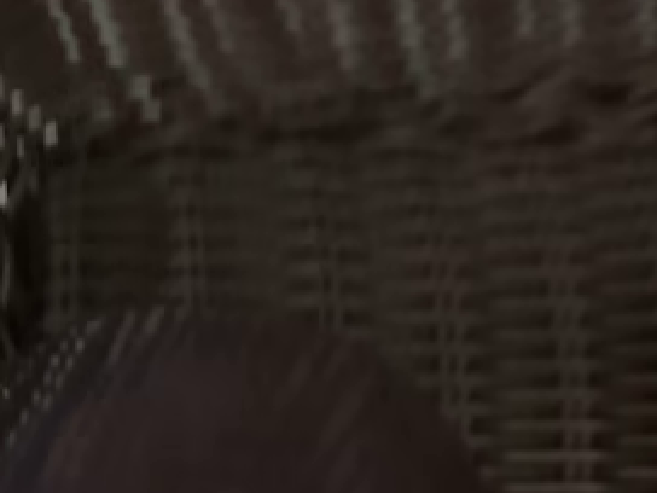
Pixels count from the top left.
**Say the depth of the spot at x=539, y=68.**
0.281 meters

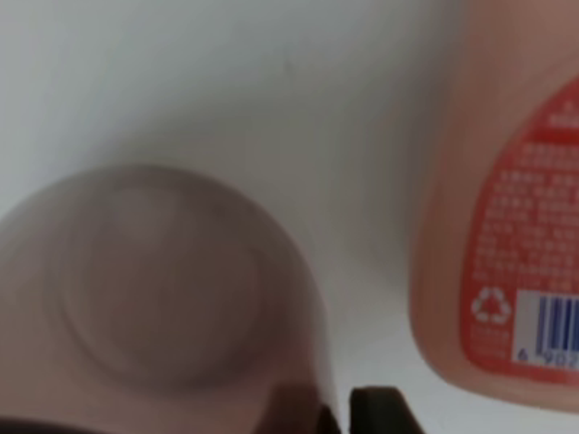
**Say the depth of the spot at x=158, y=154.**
0.168 meters

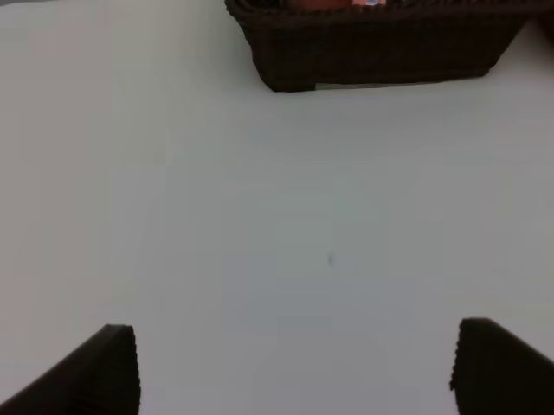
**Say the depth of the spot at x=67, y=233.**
0.424 meters

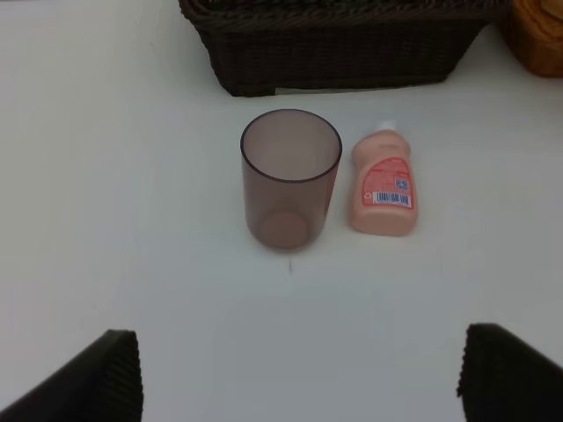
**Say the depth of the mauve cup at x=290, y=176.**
0.370 meters

